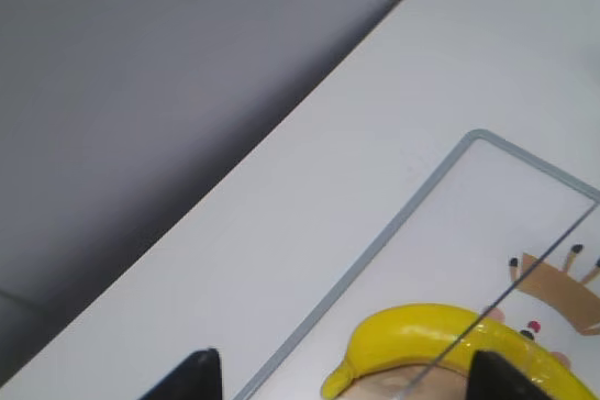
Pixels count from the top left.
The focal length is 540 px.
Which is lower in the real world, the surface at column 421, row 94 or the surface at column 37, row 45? surface at column 421, row 94
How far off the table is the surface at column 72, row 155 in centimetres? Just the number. 6.4
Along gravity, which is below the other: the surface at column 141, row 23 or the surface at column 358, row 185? surface at column 358, row 185
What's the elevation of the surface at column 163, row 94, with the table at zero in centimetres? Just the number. 5.0
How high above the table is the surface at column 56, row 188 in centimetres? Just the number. 5.4
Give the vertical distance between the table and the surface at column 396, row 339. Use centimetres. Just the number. 2.5
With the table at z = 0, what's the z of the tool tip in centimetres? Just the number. 21.1
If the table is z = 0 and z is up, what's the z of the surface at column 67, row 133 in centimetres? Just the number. 7.9
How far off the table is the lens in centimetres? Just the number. 33.1
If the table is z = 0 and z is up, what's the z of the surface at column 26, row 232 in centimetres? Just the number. 4.5
